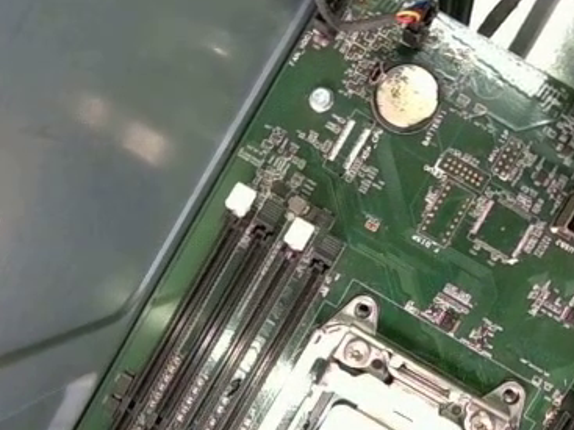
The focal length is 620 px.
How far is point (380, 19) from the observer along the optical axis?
0.631ft

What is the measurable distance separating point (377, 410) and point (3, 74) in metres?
0.148

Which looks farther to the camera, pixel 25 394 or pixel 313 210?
pixel 313 210

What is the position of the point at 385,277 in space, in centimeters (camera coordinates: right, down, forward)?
(3.2, 2.0, 20.0)

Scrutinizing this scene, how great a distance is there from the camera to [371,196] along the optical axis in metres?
0.200

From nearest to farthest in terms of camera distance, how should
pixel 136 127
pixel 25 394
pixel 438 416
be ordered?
pixel 136 127 → pixel 25 394 → pixel 438 416

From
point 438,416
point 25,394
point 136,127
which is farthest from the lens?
point 438,416

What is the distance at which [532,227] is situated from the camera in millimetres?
193

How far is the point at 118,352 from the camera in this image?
21.7 cm

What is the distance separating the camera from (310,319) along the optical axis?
20.3 cm

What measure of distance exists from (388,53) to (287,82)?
0.034 metres

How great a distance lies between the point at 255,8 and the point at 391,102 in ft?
0.176

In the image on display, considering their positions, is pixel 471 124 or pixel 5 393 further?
pixel 471 124

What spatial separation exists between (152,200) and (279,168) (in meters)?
0.047

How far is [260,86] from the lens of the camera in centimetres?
20.1

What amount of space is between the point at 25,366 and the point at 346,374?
92 mm

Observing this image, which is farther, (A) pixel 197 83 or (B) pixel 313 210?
(B) pixel 313 210

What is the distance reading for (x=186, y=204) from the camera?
0.203 metres

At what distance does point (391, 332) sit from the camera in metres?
0.200

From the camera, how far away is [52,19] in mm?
93

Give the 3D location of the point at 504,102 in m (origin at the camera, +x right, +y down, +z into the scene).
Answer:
(0.070, -0.037, 0.194)

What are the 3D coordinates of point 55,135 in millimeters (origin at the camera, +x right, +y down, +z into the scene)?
(-39, -14, 111)

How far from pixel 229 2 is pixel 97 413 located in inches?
5.61
